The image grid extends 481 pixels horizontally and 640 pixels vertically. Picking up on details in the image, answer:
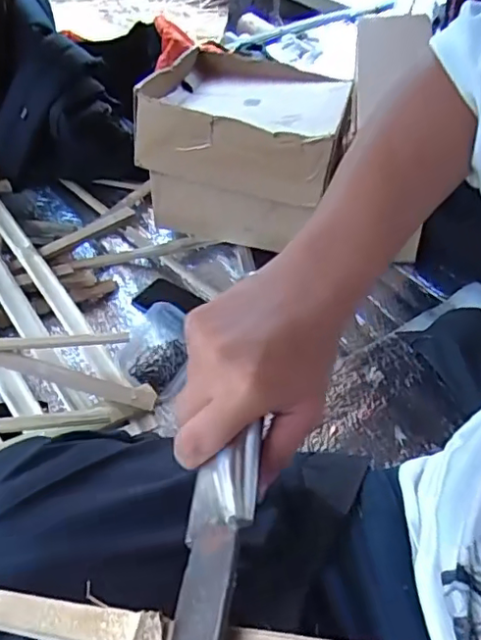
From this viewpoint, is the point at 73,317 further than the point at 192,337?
Yes

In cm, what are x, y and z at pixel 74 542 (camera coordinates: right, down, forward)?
(-10.4, 13.9, 36.1)

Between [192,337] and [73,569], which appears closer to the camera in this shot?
[192,337]

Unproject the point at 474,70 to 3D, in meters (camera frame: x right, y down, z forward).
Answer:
(0.140, -0.150, 0.353)

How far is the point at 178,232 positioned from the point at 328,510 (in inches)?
21.73

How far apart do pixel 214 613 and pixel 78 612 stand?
0.092 metres

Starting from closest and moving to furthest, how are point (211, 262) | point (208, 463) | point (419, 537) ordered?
point (208, 463) < point (419, 537) < point (211, 262)

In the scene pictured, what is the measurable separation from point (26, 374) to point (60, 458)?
21.8cm

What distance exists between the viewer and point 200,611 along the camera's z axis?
24.6cm

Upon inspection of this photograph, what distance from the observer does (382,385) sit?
744mm

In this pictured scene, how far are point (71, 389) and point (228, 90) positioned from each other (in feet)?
1.761

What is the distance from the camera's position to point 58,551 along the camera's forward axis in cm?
36.0

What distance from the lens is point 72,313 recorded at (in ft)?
2.315

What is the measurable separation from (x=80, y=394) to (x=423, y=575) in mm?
365

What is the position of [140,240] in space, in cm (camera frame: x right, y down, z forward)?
(-15.6, -12.5, 90.7)

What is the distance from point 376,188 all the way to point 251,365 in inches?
6.16

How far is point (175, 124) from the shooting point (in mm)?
746

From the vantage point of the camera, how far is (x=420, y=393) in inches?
29.85

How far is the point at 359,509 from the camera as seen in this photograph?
0.449 metres

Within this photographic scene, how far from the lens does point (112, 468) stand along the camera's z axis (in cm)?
40.4

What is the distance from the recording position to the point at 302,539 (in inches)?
15.96

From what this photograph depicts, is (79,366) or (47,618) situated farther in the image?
(79,366)

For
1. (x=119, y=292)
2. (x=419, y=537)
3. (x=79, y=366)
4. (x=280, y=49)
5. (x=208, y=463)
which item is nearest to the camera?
(x=208, y=463)
